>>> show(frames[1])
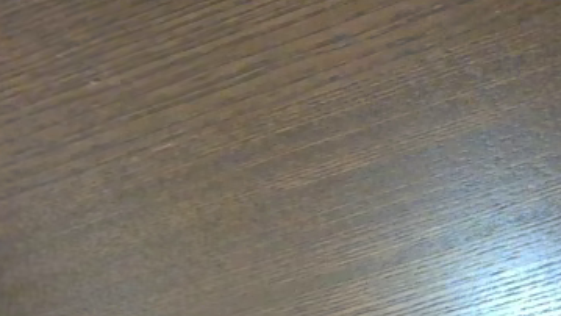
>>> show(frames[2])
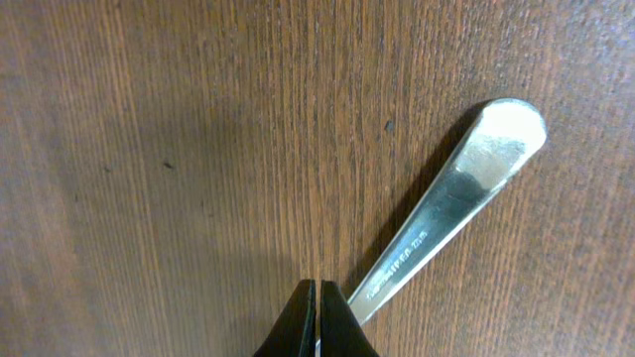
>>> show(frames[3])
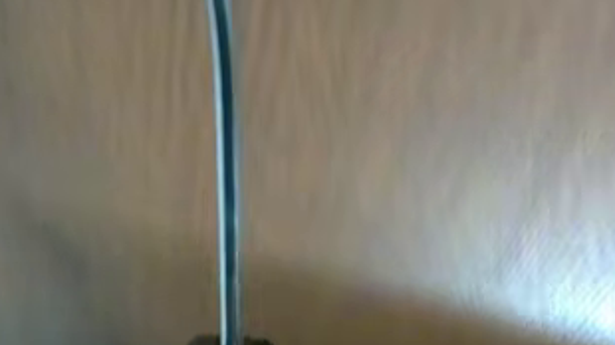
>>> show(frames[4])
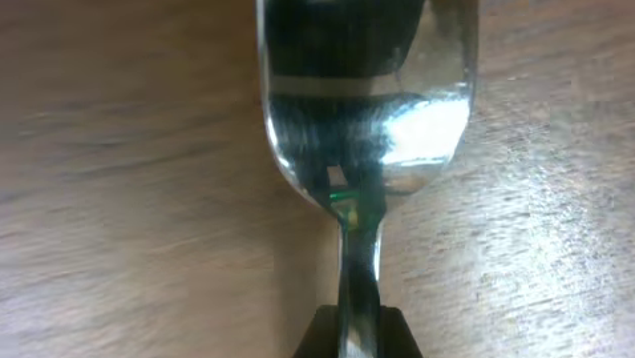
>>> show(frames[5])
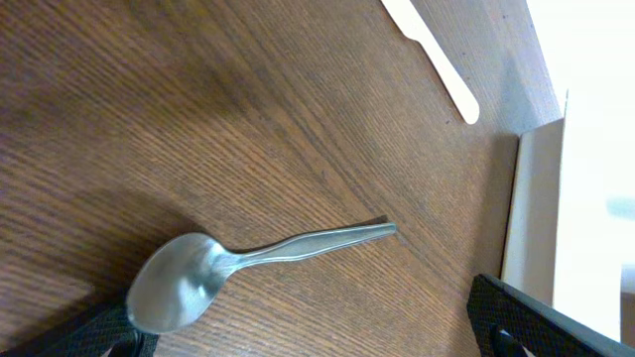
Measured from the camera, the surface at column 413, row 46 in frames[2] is 94 mm away.
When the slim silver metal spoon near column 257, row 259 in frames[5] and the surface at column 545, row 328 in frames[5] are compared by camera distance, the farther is the slim silver metal spoon near column 257, row 259 in frames[5].
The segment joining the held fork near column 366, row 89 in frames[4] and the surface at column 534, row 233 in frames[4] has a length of 68 mm.
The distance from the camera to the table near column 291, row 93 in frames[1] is 206 mm.
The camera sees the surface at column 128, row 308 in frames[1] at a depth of 232 mm.
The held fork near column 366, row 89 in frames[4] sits 71 mm from the camera.
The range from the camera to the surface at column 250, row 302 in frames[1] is 229 mm.
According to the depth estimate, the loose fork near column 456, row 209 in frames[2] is 97 mm from the camera.
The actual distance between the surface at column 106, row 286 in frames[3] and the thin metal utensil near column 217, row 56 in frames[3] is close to 133 mm.
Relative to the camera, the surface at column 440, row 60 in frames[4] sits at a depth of 70 mm.
